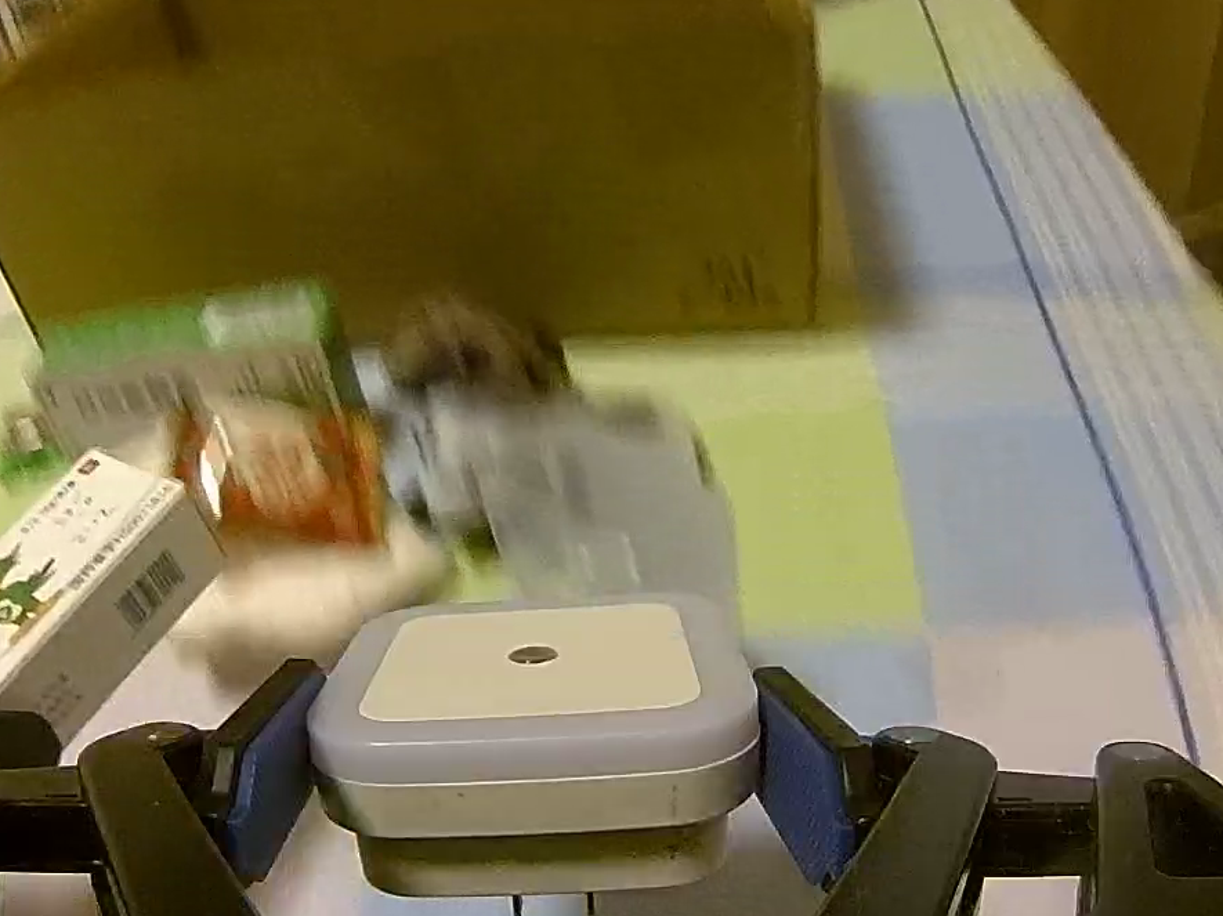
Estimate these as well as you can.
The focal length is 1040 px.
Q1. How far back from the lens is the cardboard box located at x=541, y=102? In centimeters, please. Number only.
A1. 32.5

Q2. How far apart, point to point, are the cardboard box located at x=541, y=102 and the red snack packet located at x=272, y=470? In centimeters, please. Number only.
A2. 14.5

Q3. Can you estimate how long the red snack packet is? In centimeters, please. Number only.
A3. 6.2

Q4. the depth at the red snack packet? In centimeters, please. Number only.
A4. 29.3

